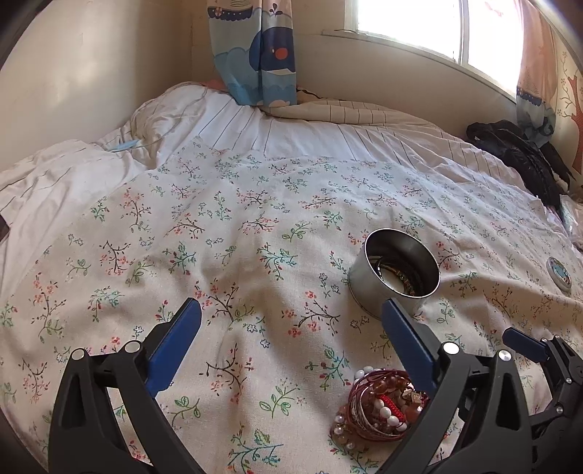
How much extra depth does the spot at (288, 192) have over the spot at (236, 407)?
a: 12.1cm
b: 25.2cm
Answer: b
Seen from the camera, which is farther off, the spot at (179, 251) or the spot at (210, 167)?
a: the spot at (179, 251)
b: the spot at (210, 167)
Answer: b
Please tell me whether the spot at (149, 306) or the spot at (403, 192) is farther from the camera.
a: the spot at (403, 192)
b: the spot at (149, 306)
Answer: a
